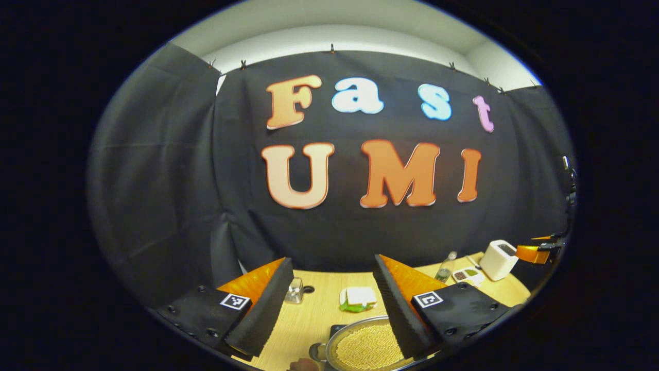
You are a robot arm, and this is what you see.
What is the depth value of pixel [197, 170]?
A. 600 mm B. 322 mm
A
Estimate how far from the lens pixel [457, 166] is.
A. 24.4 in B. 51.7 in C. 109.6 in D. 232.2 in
A
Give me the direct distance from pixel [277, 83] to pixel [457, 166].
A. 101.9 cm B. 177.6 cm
A
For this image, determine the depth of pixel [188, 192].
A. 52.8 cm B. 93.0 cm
A
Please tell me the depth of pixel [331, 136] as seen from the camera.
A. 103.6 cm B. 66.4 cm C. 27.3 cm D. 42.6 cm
B
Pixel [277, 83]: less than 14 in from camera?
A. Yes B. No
B
